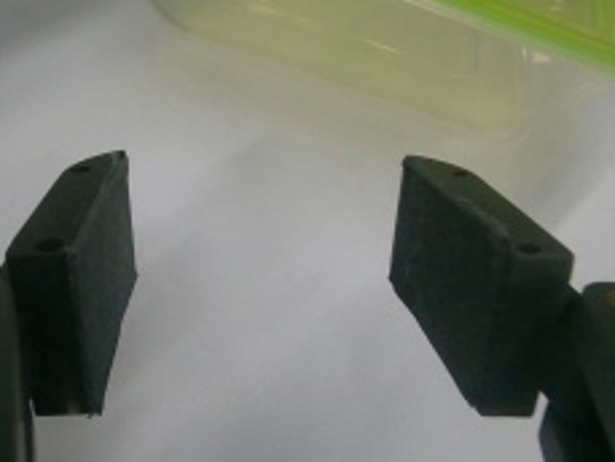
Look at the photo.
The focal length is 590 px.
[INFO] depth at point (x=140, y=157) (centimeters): 14
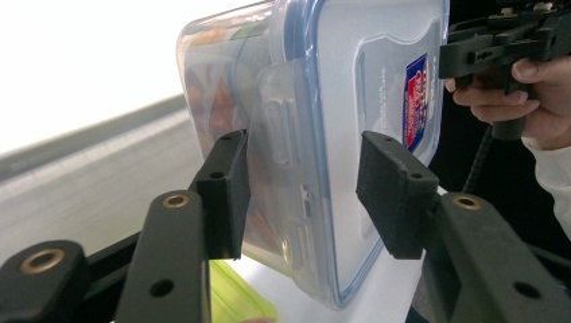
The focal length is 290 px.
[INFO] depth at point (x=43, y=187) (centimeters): 30
